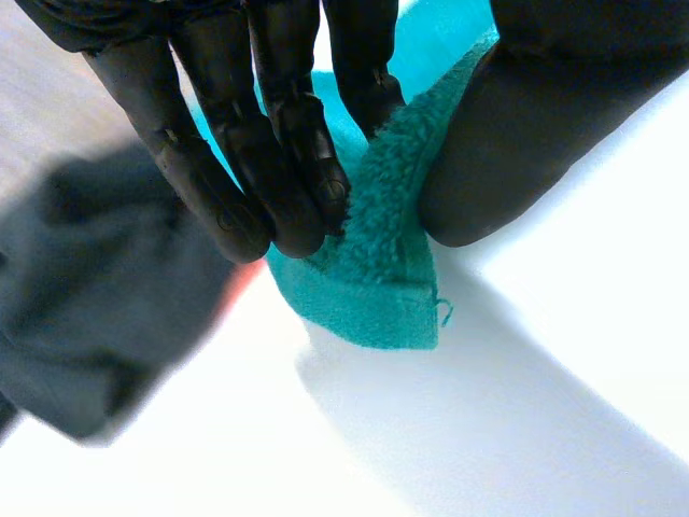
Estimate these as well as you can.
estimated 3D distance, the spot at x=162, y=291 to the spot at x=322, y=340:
99 mm
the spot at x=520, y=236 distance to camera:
180 mm
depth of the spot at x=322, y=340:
204 mm
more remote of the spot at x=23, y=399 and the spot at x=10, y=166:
The spot at x=10, y=166
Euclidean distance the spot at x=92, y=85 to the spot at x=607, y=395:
684 mm
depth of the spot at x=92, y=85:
579 mm
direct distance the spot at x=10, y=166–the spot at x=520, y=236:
688 mm
